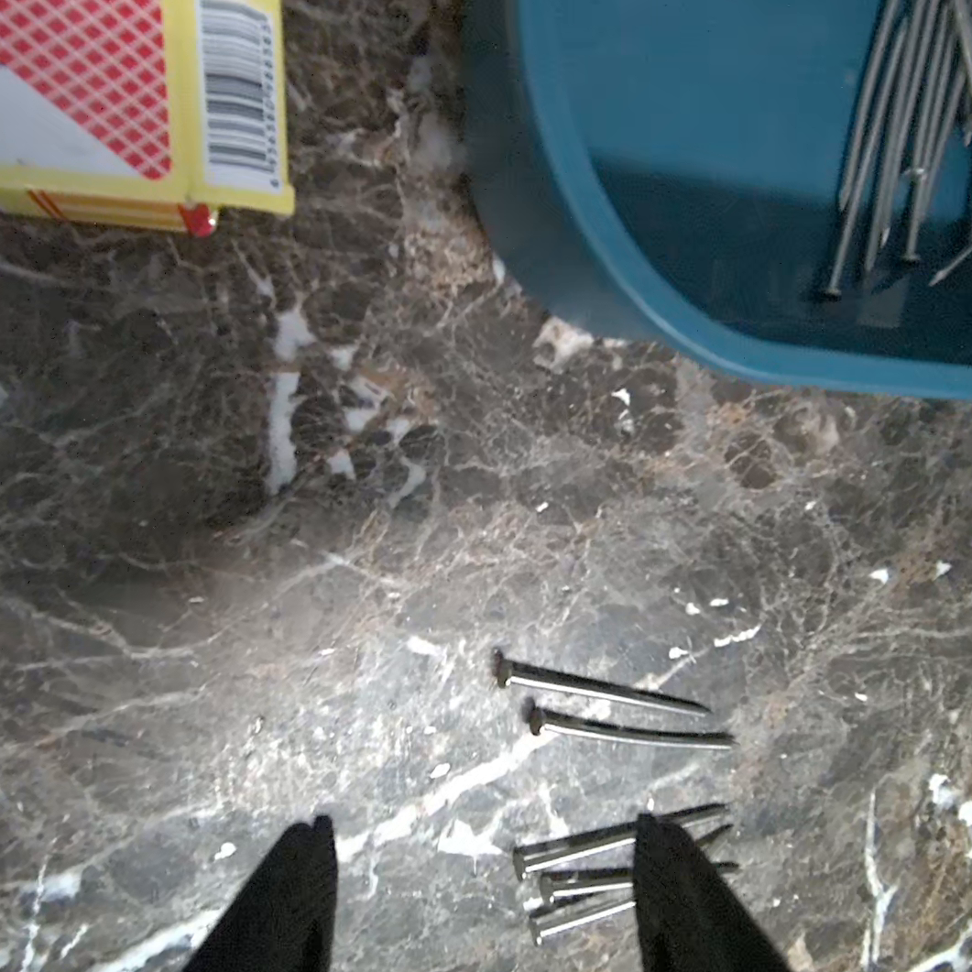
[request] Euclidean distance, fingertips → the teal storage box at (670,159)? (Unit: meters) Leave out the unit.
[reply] 0.153
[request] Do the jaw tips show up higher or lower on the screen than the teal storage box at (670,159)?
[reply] lower
